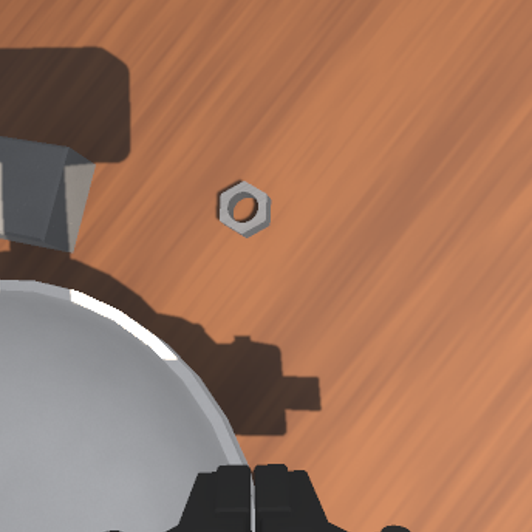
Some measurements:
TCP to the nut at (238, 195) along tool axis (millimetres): 116
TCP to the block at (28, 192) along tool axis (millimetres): 113
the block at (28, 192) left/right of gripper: left
